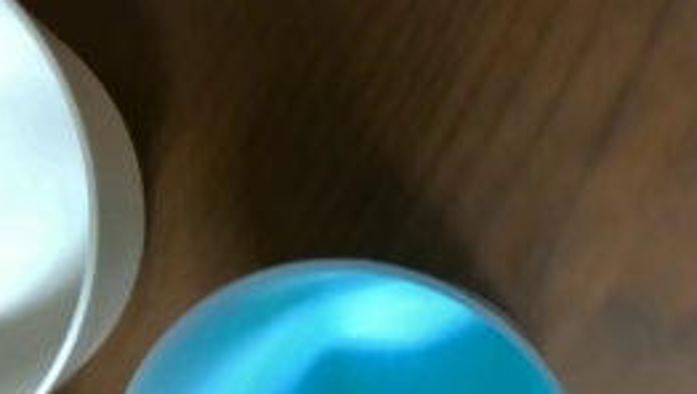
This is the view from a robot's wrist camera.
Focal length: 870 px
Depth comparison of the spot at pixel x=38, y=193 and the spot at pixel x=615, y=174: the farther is the spot at pixel x=38, y=193.
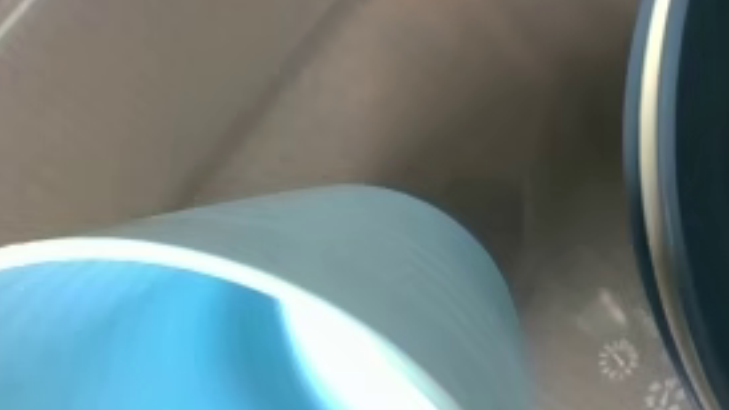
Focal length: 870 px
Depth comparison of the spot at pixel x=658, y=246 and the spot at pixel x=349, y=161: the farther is the spot at pixel x=349, y=161.
